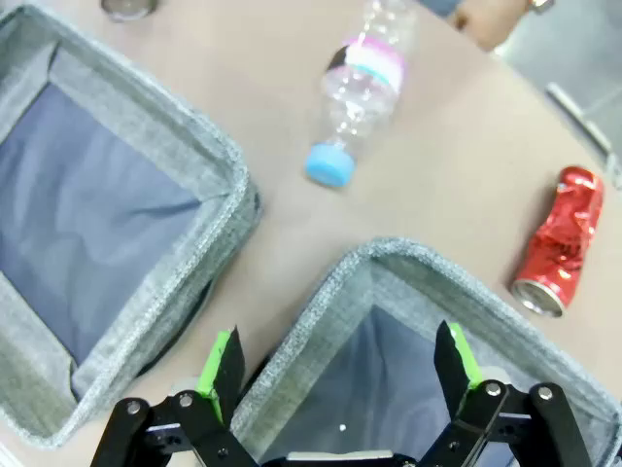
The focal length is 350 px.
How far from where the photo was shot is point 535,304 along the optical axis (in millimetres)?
251

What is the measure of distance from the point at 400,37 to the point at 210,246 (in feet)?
0.845

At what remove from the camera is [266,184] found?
255mm

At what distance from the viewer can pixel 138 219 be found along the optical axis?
0.779 feet

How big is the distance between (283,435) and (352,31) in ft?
1.097

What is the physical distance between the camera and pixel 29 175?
0.759 ft

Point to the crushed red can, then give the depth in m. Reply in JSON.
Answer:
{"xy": [556, 242], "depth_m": 0.237}

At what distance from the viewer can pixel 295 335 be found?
0.159m

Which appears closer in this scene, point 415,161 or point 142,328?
point 142,328

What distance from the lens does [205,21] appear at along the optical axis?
268 millimetres

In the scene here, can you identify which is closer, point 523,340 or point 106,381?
point 106,381

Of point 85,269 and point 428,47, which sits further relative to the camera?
point 428,47

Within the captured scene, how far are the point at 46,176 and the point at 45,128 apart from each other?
46mm

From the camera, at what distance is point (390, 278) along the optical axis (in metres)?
0.239

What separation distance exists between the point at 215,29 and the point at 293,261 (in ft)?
0.699

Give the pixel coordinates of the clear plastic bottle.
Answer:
[368, 84]

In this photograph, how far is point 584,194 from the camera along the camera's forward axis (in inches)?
9.21

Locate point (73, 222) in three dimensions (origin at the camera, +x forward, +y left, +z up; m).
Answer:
(0.232, 0.182, 0.015)

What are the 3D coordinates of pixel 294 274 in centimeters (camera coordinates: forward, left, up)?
(24.9, 1.1, -2.3)
